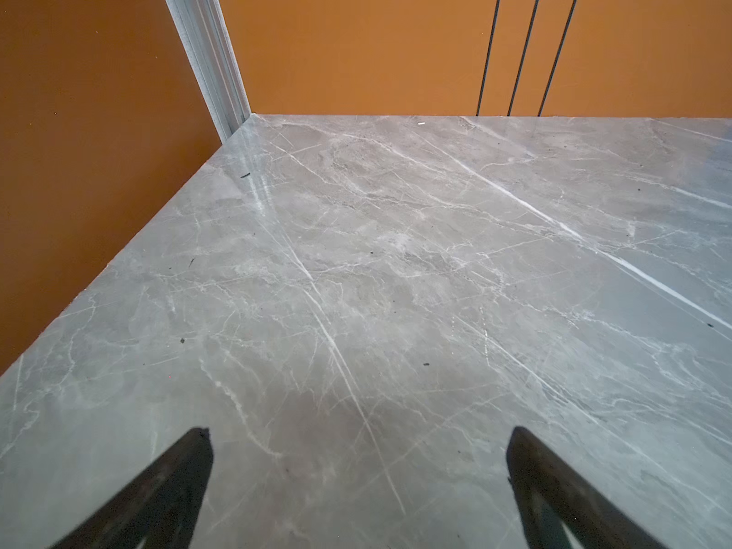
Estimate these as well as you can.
Relative to the camera, the spot at x=520, y=529 sits at a depth of 139 millimetres.
As the crow flies, the spot at x=637, y=518 to the spot at x=520, y=529 is 51 millimetres.
Judging by eye, the spot at x=505, y=142 is 353 millimetres from the camera.
Of the spot at x=543, y=27 and the spot at x=704, y=277, the one nearer the lens is the spot at x=704, y=277.
The spot at x=637, y=518 is at a depth of 139 millimetres.
Of the spot at x=244, y=34 and the spot at x=276, y=363, the one in front from the camera's view is the spot at x=276, y=363.
